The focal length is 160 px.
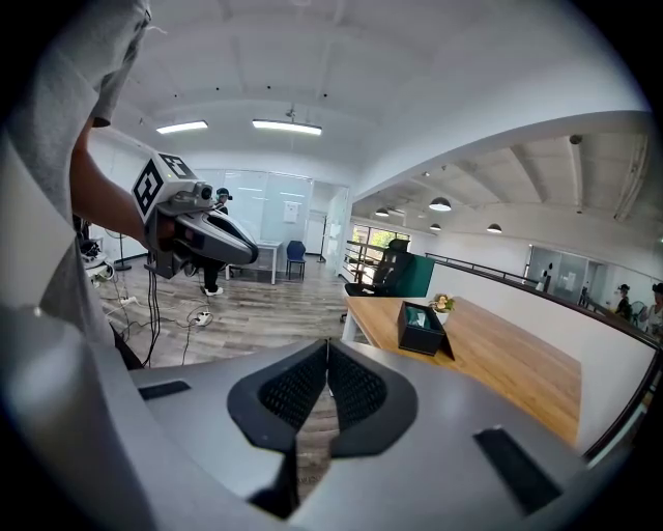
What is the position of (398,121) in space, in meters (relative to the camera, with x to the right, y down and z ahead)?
(1.144, -2.402, 2.020)

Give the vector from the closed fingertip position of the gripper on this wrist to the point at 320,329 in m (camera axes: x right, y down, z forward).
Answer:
(-0.124, 0.737, 1.611)

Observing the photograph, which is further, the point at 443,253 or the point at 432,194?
the point at 443,253

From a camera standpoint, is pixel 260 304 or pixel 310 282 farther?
pixel 310 282

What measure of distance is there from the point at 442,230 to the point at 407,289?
23.006ft

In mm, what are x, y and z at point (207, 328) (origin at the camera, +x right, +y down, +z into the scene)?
(-1298, 700, 1298)

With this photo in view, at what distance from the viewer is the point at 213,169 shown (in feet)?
9.75

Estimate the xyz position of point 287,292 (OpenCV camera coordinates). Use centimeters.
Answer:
(-76.4, 54.5, 259.1)

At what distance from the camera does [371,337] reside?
0.51 m

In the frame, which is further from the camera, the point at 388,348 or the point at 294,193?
the point at 294,193

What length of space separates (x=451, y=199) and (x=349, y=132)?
506.3 cm

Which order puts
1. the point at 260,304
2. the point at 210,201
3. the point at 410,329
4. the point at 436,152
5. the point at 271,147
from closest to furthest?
the point at 210,201 → the point at 410,329 → the point at 436,152 → the point at 260,304 → the point at 271,147

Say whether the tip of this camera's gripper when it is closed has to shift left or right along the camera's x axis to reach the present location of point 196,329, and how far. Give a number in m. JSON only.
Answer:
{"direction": "left", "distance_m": 1.385}

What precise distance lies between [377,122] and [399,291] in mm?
3320

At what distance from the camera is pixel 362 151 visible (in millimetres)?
3624

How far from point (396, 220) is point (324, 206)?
10.646ft

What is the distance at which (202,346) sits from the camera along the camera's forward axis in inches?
41.14

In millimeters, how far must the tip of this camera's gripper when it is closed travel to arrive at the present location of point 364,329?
528

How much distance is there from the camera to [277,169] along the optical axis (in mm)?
3344

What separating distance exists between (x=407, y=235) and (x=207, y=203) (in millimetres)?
7455

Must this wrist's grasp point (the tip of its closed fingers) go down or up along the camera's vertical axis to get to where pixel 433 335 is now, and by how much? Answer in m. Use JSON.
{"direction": "down", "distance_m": 0.175}

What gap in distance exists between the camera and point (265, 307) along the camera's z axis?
1994mm

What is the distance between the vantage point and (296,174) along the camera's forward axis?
347.2cm

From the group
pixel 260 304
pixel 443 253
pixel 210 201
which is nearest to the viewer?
pixel 210 201

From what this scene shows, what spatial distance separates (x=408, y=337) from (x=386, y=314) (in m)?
0.24

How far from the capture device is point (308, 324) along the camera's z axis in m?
1.79

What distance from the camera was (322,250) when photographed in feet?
18.73
